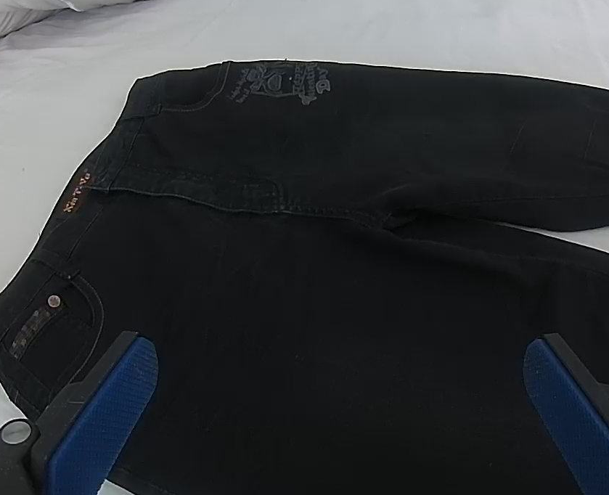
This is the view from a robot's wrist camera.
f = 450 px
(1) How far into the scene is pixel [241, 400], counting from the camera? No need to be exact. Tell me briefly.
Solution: About 29 centimetres.
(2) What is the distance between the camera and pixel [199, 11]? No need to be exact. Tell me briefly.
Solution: 67 centimetres or so.
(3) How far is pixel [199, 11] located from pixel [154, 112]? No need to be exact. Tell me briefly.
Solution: ~33 centimetres
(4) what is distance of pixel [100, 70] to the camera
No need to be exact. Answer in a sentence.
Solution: That's 59 centimetres.
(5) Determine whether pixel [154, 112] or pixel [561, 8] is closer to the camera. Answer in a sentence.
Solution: Pixel [154, 112] is nearer the lens.
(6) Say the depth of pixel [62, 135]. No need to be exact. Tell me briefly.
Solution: Around 51 centimetres.
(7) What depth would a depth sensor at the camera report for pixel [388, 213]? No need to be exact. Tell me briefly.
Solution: Roughly 35 centimetres.
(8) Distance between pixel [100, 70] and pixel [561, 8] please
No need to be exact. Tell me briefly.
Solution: About 76 centimetres, straight-line.
